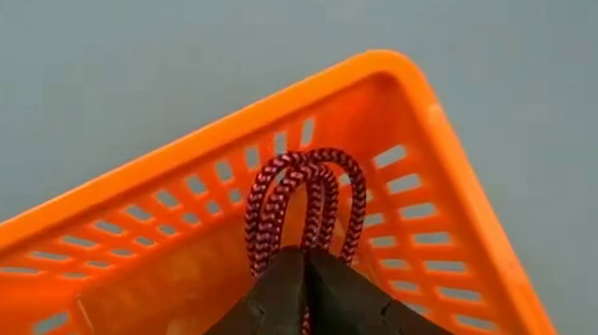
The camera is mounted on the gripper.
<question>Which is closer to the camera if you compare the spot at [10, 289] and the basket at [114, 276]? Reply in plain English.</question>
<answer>The spot at [10, 289] is in front.</answer>
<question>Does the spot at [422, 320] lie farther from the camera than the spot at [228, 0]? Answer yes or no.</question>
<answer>No</answer>
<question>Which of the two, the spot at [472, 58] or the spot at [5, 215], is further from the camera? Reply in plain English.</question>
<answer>My answer is the spot at [472, 58].</answer>
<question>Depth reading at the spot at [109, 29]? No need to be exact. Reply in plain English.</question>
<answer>12 cm.</answer>
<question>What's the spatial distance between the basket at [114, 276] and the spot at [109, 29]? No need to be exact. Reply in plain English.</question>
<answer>Just about 7 cm.</answer>
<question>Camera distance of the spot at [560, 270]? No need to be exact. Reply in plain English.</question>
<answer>13 cm.</answer>
